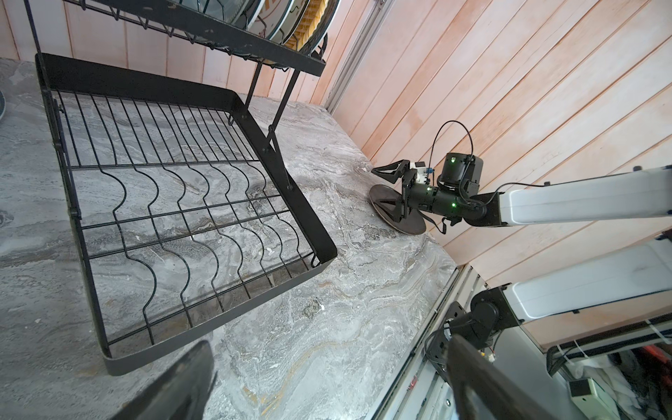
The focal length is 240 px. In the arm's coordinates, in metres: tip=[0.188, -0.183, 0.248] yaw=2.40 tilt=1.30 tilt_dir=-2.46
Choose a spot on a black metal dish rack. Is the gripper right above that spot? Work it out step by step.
Black metal dish rack: at (169, 158)
Where the gripper would land: below the image
Gap right in the image ≈ -0.185 m
Gap up in the image ≈ 0.324 m
Image right, in the arm's axes = (cos(yaw), sin(yaw)) = (cos(2.40), sin(2.40)) = (-0.737, 0.675)
Image up, in the arm's axes = (-sin(yaw), cos(yaw)) = (-0.675, -0.737)
Move = gap right × image right + gap up × image up = -0.185 × (-0.737, 0.675) + 0.324 × (-0.675, -0.737) = (-0.082, -0.364) m
Target = tip + move = (0.188, -0.183) + (-0.082, -0.364) = (0.106, -0.547) m
Length of the move = √((-0.082)² + (-0.364)²) = 0.373 m
Lined up (within 0.02 m)? 0.373 ≥ 0.02, so no
